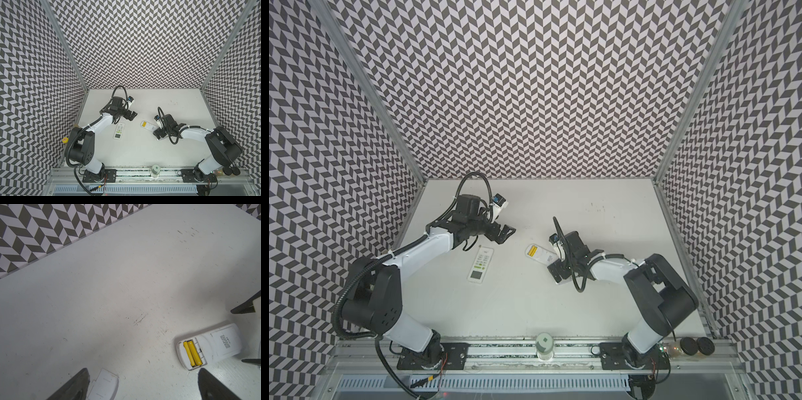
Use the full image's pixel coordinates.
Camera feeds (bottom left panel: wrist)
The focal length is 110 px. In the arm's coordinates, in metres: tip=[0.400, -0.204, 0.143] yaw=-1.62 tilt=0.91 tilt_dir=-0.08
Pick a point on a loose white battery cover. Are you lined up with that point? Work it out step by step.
Loose white battery cover: pixel (104, 385)
Where the gripper would land if lowered straight down: (138, 371)
Offset right in the image ≈ -0.060 m
Offset up in the image ≈ -0.022 m
Image right, in the arm's axes = (cos(yaw), sin(yaw)) = (cos(-1.62), sin(-1.62)) = (-0.049, -0.999)
Image up, in the arm's axes = (-sin(yaw), cos(yaw)) = (0.999, -0.049)
Move = offset right × image right + offset up × image up = -0.060 × (-0.049, -0.999) + (-0.022) × (0.999, -0.049) = (-0.019, 0.061) m
Goal = tip + move = (0.400, -0.204) + (-0.019, 0.061) = (0.381, -0.143) m
Distance to move = √((-0.019)² + 0.061²) = 0.064 m
Lined up (within 0.02 m)? 0.064 ≥ 0.02, so no
